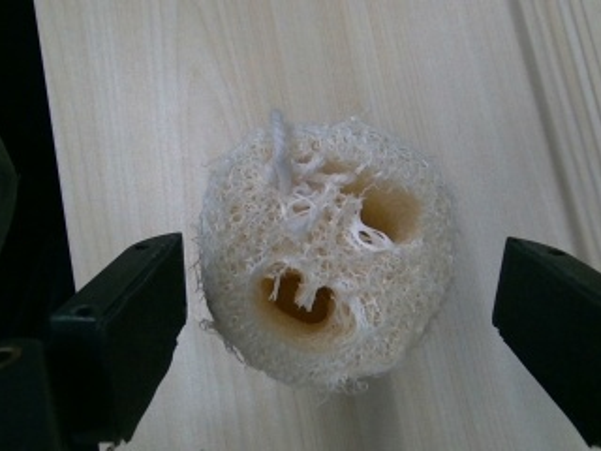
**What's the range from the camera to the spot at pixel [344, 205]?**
9.0 centimetres from the camera.

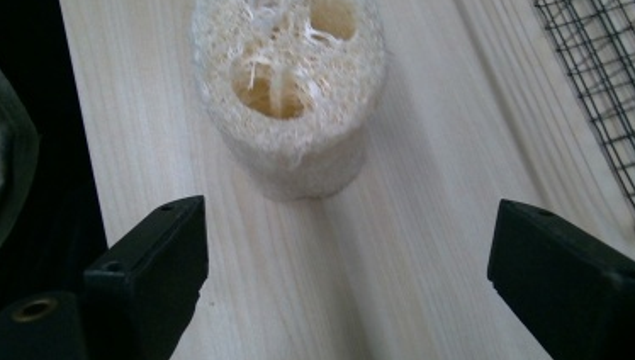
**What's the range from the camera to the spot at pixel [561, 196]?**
17.7 centimetres from the camera.

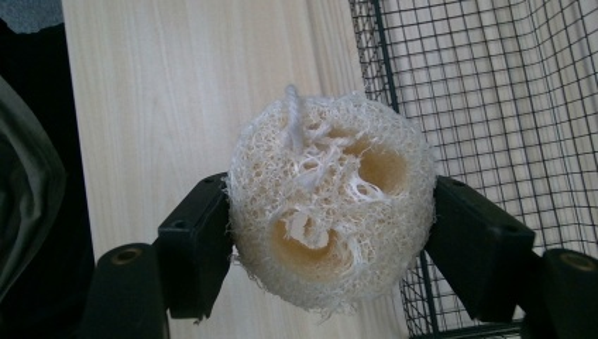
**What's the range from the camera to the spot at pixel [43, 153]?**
34.3 centimetres from the camera.

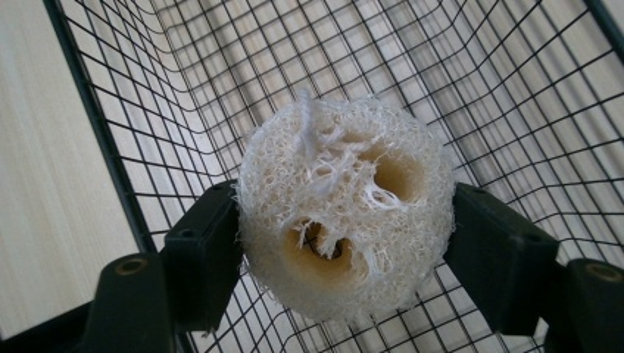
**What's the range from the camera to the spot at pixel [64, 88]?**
19.2 centimetres from the camera.

